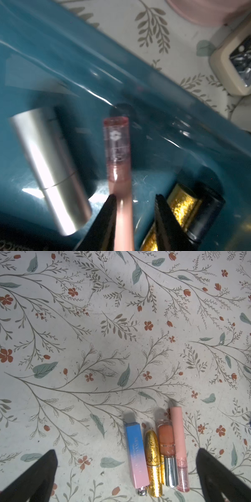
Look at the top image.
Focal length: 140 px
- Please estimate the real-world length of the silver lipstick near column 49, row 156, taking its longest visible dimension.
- About 3.0 inches.
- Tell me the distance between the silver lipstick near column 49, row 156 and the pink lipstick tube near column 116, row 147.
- About 1.6 inches.
